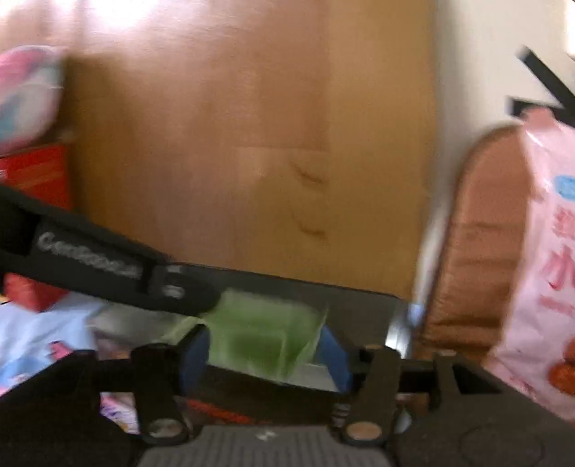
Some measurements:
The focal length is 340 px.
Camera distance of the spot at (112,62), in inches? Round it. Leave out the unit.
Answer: 13
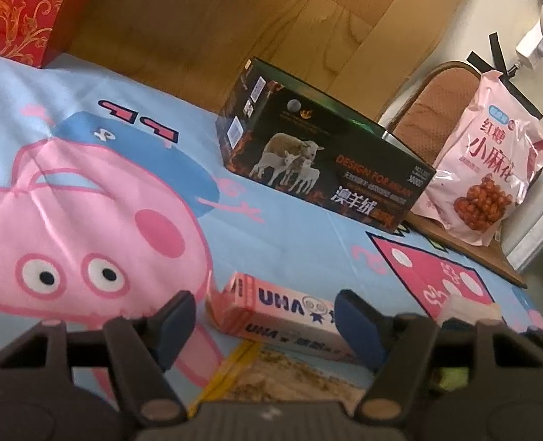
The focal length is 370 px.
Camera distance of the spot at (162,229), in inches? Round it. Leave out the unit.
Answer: 8
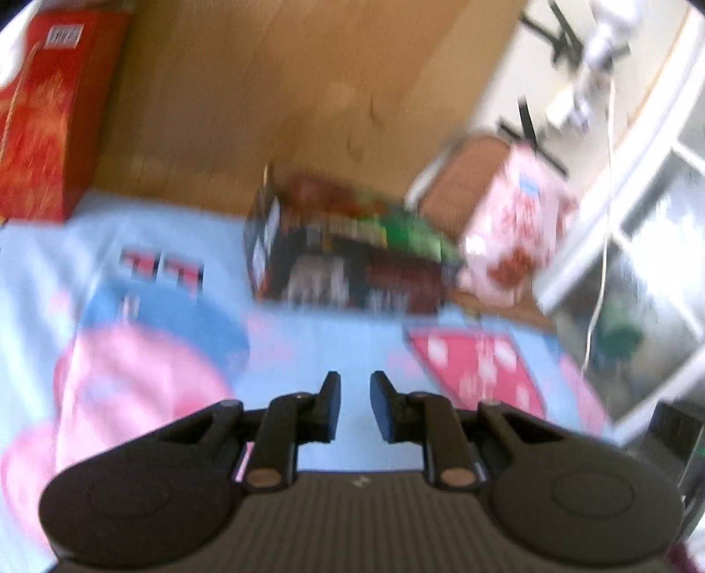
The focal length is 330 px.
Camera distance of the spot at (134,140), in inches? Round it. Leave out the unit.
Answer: 10
